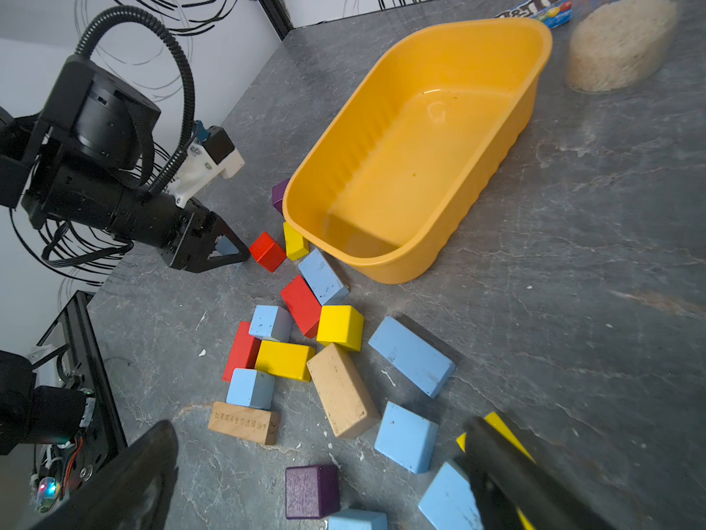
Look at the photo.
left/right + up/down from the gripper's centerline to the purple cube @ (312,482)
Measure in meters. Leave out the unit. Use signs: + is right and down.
-0.006, +0.132
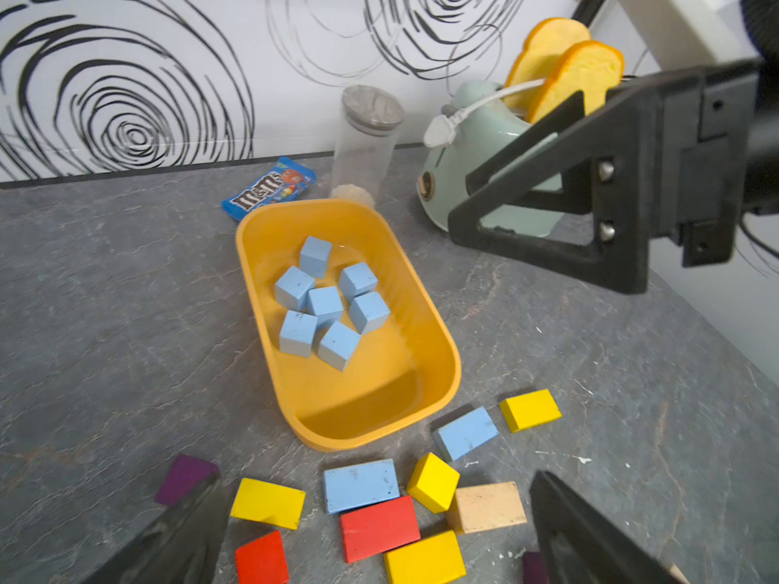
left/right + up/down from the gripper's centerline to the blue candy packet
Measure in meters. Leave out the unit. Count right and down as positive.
-0.135, -0.009
